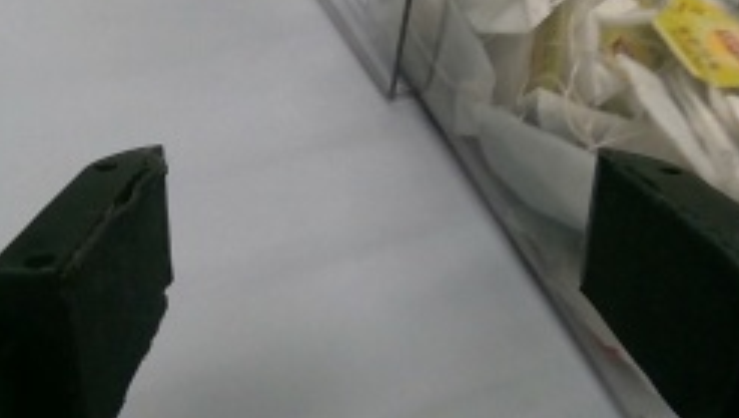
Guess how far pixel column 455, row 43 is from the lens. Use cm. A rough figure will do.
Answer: 19
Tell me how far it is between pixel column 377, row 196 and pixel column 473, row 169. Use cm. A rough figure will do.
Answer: 3
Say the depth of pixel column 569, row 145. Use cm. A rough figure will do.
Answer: 16
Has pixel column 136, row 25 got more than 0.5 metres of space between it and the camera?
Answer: no
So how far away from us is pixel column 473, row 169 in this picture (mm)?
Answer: 206
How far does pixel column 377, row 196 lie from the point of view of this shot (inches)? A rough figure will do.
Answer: 8
